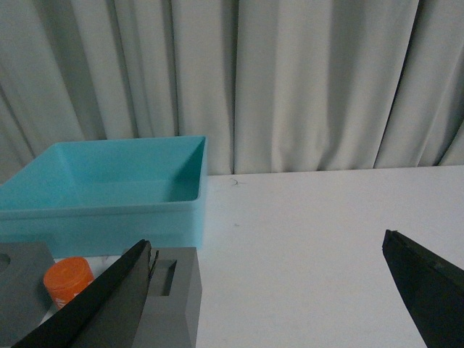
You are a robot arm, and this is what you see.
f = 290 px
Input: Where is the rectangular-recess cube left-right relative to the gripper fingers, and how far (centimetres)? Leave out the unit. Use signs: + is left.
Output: 6.7
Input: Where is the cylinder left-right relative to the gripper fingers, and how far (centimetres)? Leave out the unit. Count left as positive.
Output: 18.5
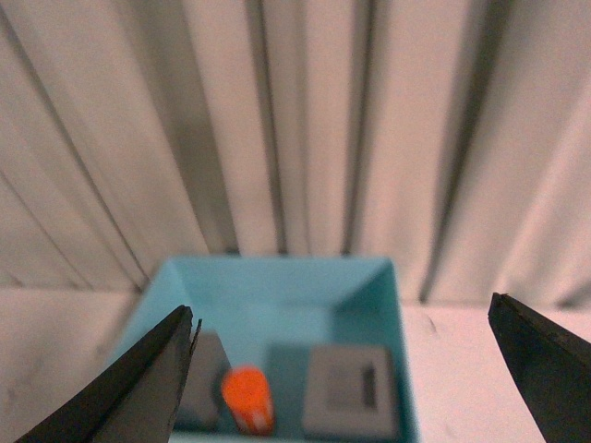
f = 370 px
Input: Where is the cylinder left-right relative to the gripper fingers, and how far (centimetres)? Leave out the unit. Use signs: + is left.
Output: 5.3
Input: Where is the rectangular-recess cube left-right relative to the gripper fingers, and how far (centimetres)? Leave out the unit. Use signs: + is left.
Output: -4.5
